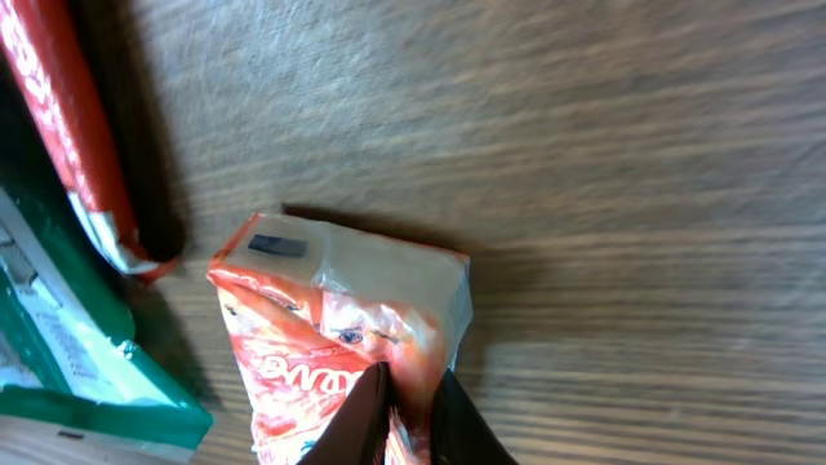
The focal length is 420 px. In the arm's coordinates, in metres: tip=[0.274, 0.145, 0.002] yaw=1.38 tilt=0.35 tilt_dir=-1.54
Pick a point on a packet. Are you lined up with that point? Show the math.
Packet: pixel (342, 297)
Going straight down, the gripper lands at: (407, 385)
Offset right in the image ≈ -0.012 m
Offset up in the image ≈ 0.025 m
Image right, in the arm's axes = (cos(yaw), sin(yaw)) = (cos(1.38), sin(1.38)) = (0.190, 0.982)
Image up, in the arm's axes = (-sin(yaw), cos(yaw)) = (-0.982, 0.190)
Move = offset right × image right + offset up × image up = -0.012 × (0.190, 0.982) + 0.025 × (-0.982, 0.190) = (-0.027, -0.007) m
Goal = tip + move = (0.274, 0.145) + (-0.027, -0.007) = (0.247, 0.138) m
Length of the move = √((-0.027)² + (-0.007)²) = 0.028 m
Lined up (within 0.02 m)? 0.028 ≥ 0.02, so no
